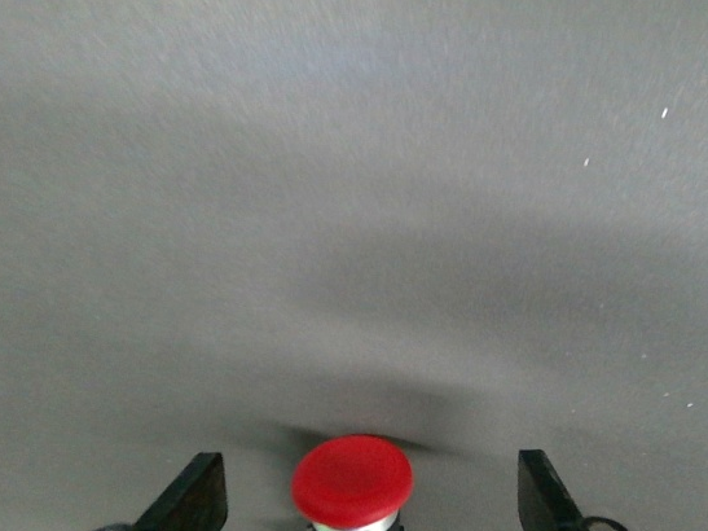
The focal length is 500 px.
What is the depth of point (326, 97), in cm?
14.7
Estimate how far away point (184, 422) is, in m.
0.182
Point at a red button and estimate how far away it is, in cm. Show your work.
Pixel: (354, 479)
Opposite edges: (292, 496), (409, 467)
Size in the image = √((409 − 292)² + (496 − 467)²) = 121 px
Actual size ≈ 3.8 cm
Depth = focal length × actual size ÷ size in the image = 500 × 3.8 ÷ 121 = 15.7 cm
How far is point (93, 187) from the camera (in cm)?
15.7
